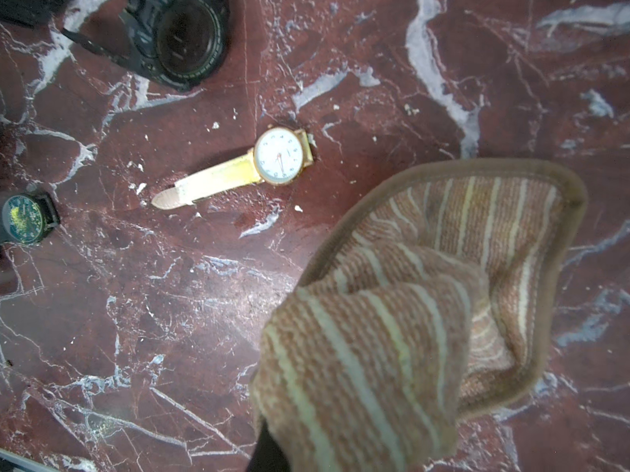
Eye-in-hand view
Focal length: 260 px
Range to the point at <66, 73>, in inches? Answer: The point at <66, 73> sits about 7.3in away.
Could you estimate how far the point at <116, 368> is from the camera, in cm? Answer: I'd estimate 23.9cm.
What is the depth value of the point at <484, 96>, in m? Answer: Looks like 0.140m.
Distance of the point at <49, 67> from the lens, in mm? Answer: Close to 187mm.
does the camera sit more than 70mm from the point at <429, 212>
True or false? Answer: True
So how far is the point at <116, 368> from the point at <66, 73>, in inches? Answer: Just about 9.3in.
